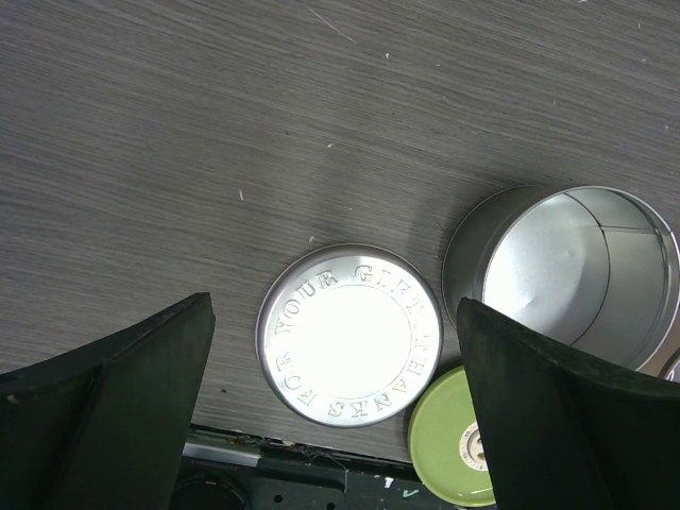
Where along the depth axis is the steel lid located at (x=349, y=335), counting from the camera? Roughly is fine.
approx. 29 centimeters

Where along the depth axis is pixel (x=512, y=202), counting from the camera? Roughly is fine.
approx. 27 centimeters

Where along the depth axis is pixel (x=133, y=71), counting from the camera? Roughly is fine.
approx. 26 centimeters

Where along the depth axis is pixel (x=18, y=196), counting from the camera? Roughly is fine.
approx. 26 centimeters

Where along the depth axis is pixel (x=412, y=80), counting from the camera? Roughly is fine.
approx. 29 centimeters

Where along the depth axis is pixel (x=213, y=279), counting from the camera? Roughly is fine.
approx. 29 centimeters

